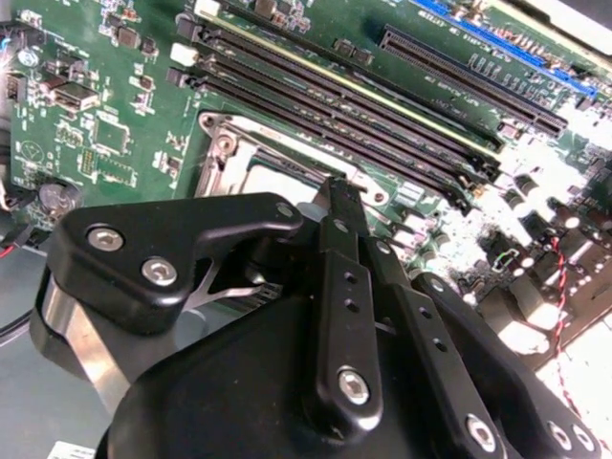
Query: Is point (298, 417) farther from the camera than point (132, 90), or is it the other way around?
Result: point (132, 90)
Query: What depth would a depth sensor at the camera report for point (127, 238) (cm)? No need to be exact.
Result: ~8 cm
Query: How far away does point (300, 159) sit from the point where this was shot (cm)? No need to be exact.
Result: ~19 cm
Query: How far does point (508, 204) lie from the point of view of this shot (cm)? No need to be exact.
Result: ~19 cm
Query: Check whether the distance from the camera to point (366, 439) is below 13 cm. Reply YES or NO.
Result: YES
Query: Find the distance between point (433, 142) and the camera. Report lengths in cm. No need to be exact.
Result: ~18 cm
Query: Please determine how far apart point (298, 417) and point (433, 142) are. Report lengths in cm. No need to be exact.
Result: ~15 cm
